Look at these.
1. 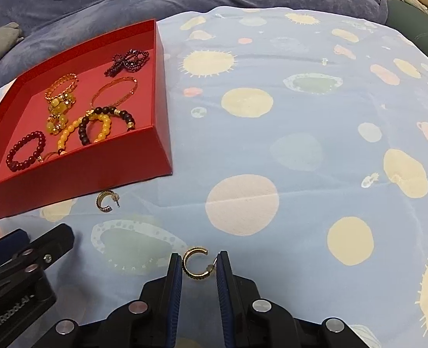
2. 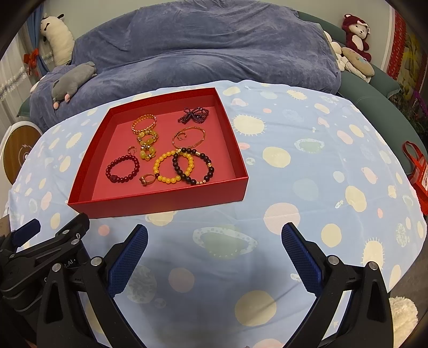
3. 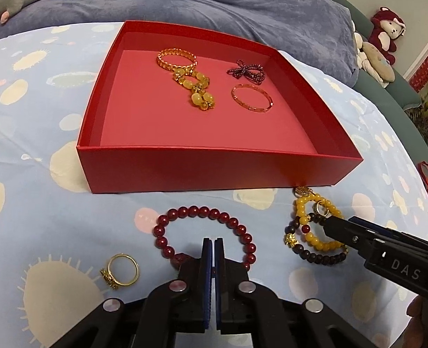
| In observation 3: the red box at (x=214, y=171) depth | 141 mm. |
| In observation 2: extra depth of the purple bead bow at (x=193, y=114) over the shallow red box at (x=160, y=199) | 140 mm. |
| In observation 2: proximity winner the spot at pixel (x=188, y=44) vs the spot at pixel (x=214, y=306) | The spot at pixel (x=214, y=306). |
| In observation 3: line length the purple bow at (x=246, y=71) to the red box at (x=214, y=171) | 221 mm. |
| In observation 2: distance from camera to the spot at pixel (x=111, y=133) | 299 mm. |
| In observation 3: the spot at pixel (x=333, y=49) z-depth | 979 mm. |
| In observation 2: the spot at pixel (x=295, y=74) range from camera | 745 mm. |
